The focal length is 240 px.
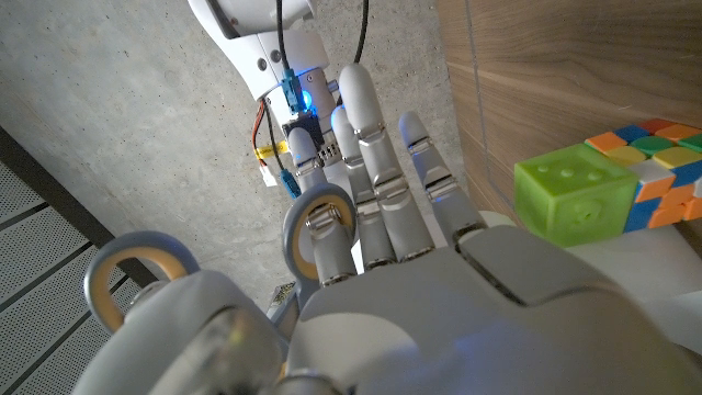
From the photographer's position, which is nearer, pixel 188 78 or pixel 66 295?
pixel 188 78

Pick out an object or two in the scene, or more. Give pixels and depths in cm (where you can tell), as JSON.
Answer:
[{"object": "multicoloured puzzle cube", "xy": [658, 165]}, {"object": "green cube", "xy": [570, 198], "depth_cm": 18.1}]

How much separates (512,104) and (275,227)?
2.980 feet

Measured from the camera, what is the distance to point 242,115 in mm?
833

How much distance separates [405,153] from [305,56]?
28.23 inches

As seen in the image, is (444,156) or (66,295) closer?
(444,156)

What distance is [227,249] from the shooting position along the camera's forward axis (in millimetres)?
1141

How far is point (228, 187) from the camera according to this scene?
3.198ft

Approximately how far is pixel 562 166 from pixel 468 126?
53.9cm

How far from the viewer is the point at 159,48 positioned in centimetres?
75.3

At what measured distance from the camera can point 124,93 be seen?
32.48 inches

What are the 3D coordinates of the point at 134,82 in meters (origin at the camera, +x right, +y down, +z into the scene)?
(-0.699, -0.366, 0.807)

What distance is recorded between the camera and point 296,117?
18.1cm

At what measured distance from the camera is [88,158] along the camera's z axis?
95.8 cm

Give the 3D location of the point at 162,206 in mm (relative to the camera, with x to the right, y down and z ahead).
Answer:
(-782, 13, 1044)

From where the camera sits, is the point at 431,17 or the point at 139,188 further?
the point at 139,188

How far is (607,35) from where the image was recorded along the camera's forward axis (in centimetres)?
22.2

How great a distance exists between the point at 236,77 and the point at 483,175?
0.793 meters
